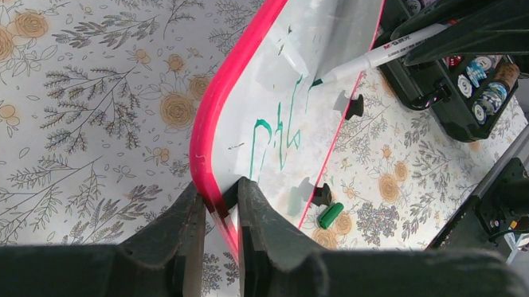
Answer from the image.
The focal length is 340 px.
**Give the horizontal offset in the image from the fingertips to the marker at (x=396, y=49).**
right: 9.9 cm

**If the end effector travels 4.2 cm straight along where it's pointed, does it stop short of the marker at (x=396, y=49)? Write 1 for yes and 0 for no.**
1

**is the board at (x=269, y=122) left of the jaws
Write 1 for yes and 0 for no.**
0

**gripper pushed 1.7 cm where it points... still short of the board at (x=269, y=122)? Write 1 for yes and 0 for no.**
1

